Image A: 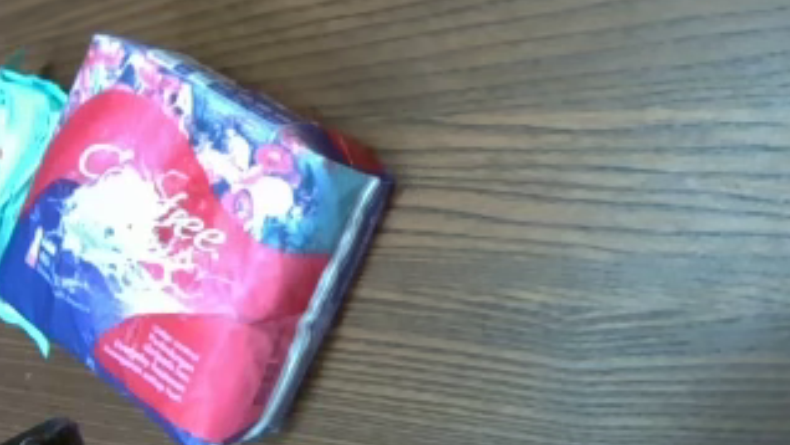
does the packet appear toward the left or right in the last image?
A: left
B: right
A
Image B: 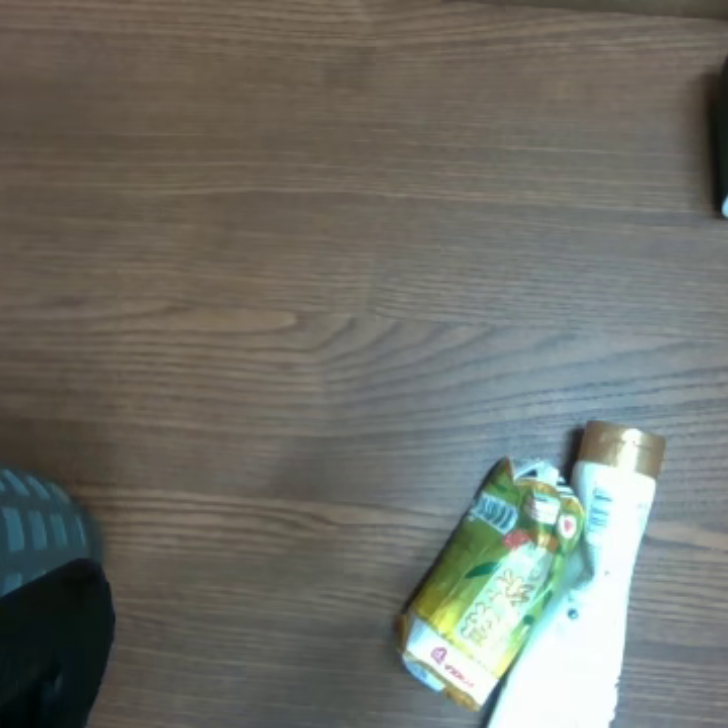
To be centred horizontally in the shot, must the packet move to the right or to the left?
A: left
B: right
A
